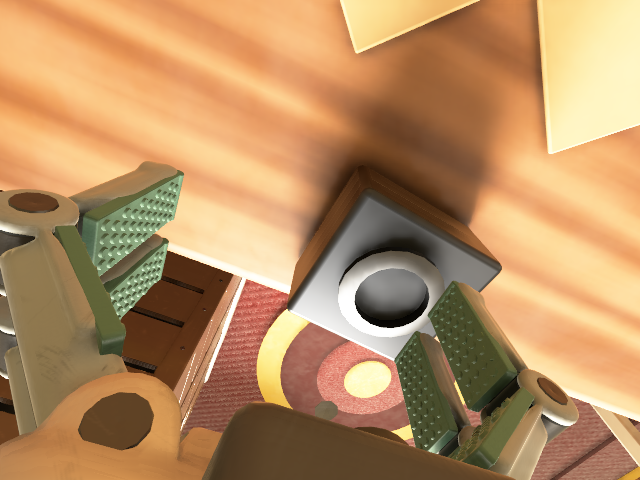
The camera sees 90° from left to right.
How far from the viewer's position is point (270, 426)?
0.084 feet

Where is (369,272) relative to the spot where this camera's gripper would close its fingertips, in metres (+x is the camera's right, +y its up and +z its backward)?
(0.030, 0.001, -0.013)

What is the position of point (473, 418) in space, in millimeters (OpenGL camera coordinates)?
(700, -814, -1455)

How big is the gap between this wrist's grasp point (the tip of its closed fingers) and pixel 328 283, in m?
0.027

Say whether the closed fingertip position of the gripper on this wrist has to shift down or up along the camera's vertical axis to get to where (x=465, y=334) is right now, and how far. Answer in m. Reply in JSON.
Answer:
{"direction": "down", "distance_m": 0.017}

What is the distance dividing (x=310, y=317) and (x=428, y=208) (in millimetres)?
86

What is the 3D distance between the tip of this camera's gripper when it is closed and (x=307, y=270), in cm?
2.9

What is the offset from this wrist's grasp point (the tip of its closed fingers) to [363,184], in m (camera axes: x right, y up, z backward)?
(0.027, 0.041, -0.011)

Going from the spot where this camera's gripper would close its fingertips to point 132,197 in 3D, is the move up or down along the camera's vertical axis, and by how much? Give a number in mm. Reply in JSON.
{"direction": "up", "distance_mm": 28}

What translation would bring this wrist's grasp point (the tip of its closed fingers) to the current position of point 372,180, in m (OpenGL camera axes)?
(0.032, 0.045, -0.018)

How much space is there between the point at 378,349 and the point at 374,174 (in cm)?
9.6

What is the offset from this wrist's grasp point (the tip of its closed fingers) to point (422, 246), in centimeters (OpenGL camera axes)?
(5.4, 1.3, -1.3)

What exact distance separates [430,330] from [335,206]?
84 millimetres

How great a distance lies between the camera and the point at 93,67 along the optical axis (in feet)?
0.536

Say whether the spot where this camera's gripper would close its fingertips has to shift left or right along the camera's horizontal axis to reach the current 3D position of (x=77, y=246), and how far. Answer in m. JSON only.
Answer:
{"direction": "left", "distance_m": 0.043}

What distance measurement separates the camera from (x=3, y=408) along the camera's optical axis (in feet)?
0.983

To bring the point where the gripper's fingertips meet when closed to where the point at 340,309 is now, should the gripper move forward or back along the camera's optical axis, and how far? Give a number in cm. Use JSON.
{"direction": "forward", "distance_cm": 3.1}

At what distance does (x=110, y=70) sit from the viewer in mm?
164

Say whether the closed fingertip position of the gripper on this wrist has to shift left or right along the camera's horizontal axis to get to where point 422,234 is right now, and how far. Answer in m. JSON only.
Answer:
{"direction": "right", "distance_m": 0.053}

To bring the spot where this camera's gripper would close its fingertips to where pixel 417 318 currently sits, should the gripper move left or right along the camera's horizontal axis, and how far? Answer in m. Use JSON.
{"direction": "right", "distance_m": 0.055}
